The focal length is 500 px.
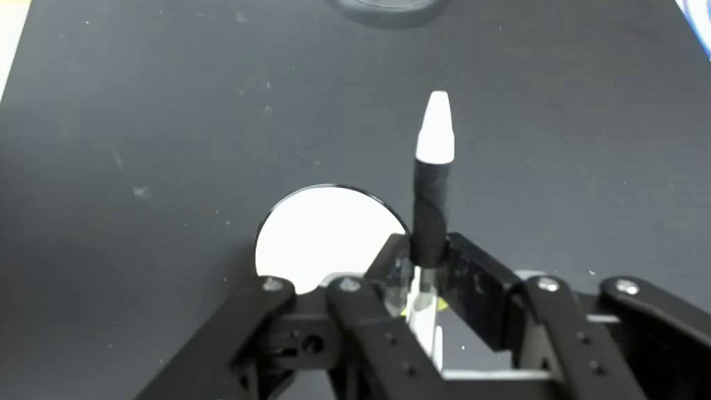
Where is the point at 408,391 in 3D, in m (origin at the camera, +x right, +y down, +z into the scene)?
(0.009, 0.031, 0.083)

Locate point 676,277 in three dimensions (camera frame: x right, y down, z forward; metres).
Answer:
(0.258, 0.062, 0.418)

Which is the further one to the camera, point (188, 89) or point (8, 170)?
point (188, 89)

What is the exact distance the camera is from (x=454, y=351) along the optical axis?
0.311 feet

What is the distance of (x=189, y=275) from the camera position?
0.357 metres

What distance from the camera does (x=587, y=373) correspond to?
8.9 cm

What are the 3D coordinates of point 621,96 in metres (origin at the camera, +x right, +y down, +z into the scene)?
(0.264, -0.102, 0.513)

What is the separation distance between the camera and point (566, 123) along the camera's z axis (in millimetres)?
484

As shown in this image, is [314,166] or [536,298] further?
[314,166]

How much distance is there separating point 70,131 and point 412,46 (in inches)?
12.63

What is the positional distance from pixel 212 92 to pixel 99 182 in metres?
0.123

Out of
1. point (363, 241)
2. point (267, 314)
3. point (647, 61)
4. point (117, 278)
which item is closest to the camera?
point (267, 314)

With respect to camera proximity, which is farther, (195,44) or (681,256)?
(195,44)

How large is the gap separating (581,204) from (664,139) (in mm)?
129

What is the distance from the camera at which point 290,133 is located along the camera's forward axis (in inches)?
16.98

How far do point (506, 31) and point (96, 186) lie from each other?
423 millimetres

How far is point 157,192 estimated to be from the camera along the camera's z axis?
1.266 feet

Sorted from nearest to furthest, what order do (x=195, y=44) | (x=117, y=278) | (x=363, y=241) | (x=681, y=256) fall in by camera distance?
(x=363, y=241) < (x=117, y=278) < (x=681, y=256) < (x=195, y=44)

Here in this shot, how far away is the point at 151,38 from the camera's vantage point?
18.19 inches

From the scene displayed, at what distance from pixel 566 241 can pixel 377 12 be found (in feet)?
0.951

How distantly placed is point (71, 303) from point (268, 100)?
0.737 ft

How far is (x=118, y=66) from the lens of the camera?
44.0 cm

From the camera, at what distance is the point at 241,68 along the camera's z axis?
0.460 meters
